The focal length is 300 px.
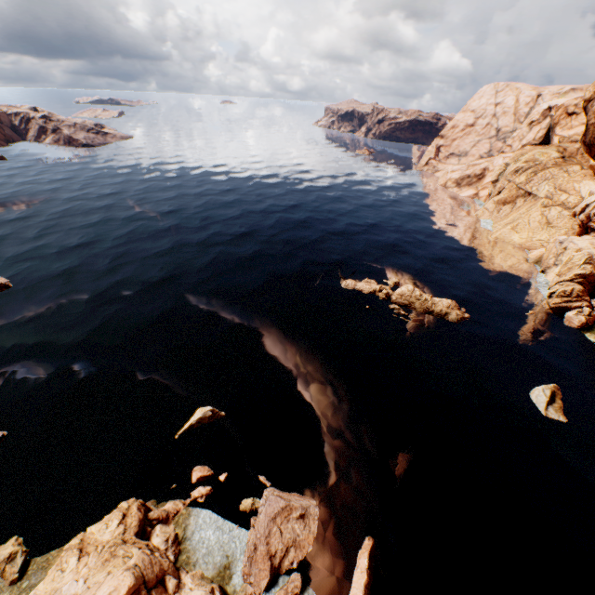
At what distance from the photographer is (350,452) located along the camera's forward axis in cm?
2497

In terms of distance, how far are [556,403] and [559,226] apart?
44.7m

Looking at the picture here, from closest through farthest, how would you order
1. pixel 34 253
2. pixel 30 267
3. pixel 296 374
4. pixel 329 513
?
pixel 329 513 → pixel 296 374 → pixel 30 267 → pixel 34 253

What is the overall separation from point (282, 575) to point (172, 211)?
214ft

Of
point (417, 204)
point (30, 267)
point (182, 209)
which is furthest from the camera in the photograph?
point (417, 204)

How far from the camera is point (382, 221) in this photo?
6725 cm

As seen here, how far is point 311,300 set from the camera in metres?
41.8

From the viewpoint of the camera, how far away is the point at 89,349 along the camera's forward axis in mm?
32562

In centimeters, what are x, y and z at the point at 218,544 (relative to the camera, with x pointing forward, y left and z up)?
(1936, 511, -1606)

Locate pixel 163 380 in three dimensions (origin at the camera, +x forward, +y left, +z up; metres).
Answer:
(29.75, 13.43, -8.32)

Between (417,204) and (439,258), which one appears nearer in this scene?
(439,258)

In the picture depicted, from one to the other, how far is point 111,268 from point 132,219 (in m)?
19.5

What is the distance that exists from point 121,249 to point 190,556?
4661 centimetres

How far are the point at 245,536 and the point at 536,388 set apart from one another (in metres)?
30.7

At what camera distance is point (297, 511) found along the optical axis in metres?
19.6

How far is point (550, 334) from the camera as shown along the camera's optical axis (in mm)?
38656

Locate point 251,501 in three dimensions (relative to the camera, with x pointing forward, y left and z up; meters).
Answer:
(21.41, 3.31, -14.68)

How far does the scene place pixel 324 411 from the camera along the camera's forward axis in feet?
91.7

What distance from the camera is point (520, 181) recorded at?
219 ft

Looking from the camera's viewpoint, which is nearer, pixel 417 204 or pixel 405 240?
pixel 405 240

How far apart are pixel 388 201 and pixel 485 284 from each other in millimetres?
39904

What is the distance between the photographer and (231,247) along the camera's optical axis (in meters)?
53.4

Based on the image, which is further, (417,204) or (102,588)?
(417,204)
